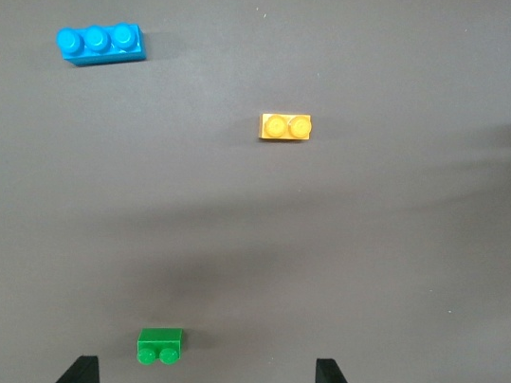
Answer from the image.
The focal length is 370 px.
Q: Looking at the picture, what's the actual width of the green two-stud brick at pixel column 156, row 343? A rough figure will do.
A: 46 mm or so.
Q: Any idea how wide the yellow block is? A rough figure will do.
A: It's about 29 mm across.
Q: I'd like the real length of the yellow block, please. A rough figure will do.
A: It measures roughly 64 mm.
